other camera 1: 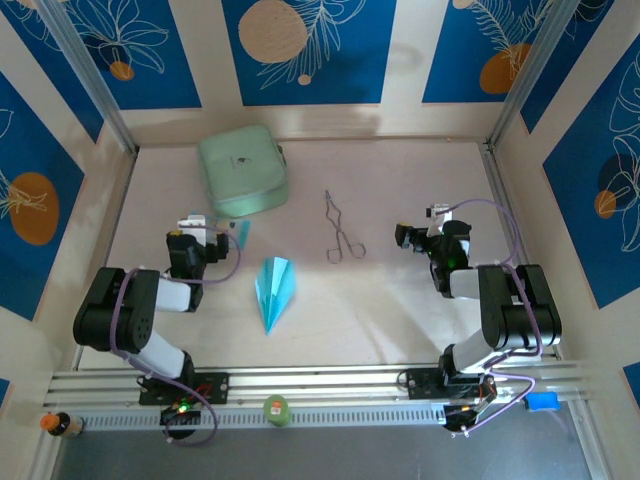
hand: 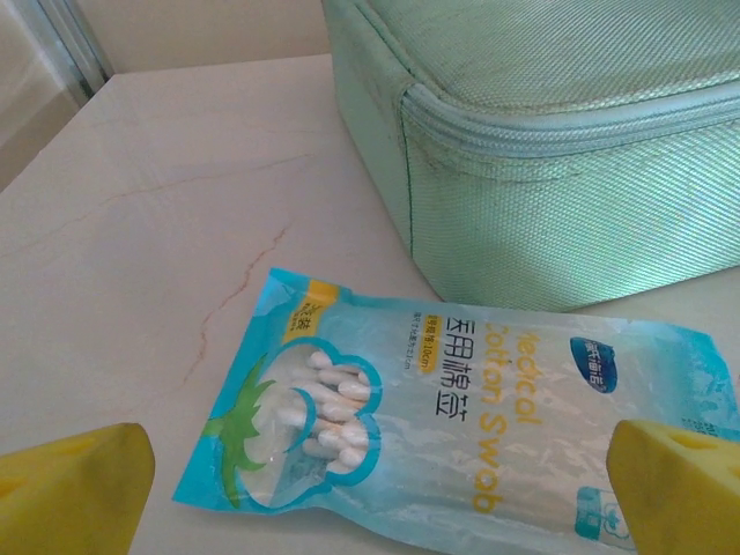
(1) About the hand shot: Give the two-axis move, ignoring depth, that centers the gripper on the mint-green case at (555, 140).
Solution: Right by 0.049 m / up by 0.052 m.
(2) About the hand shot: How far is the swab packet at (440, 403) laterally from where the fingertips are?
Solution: Right by 0.021 m.
